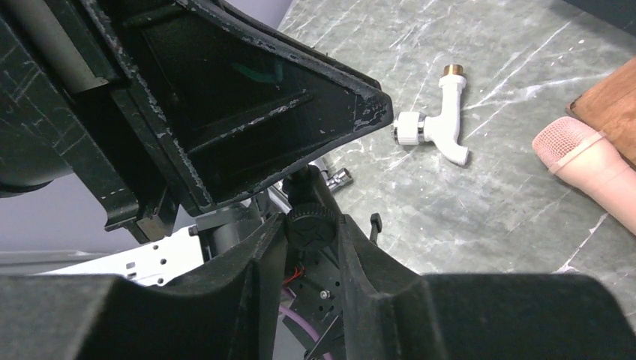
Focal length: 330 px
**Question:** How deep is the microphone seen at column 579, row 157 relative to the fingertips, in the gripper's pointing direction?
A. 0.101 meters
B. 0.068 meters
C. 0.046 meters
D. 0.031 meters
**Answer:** A.

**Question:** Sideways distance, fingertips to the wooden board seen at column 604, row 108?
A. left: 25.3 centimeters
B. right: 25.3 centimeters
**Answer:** B.

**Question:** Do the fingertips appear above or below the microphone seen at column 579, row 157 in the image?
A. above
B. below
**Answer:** B.

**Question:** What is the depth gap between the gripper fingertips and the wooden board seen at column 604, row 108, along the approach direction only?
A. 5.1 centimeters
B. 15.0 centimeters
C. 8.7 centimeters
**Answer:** B.

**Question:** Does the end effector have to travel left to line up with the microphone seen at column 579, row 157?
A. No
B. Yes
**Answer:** A.

